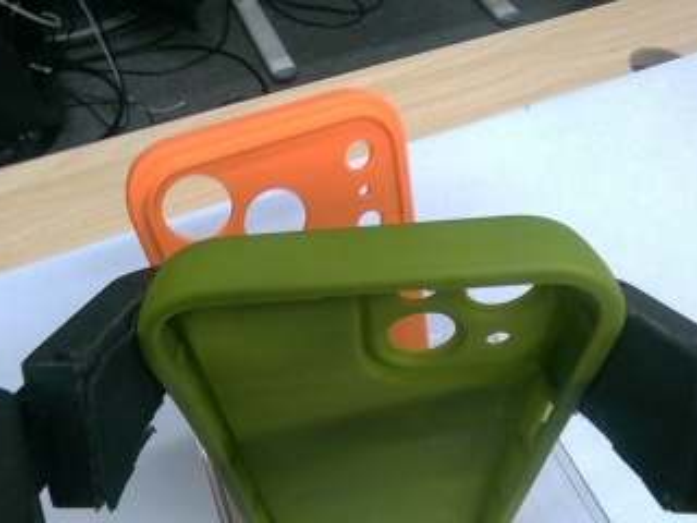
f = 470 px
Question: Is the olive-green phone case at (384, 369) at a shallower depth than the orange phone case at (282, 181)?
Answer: yep

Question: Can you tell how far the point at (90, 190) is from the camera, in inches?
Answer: 11.7 inches

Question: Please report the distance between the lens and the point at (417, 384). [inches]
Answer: 3.7 inches

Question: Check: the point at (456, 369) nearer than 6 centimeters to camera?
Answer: nope

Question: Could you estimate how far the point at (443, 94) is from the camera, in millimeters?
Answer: 356 millimeters

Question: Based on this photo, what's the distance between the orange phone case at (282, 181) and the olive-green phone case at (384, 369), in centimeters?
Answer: 5.5 centimeters

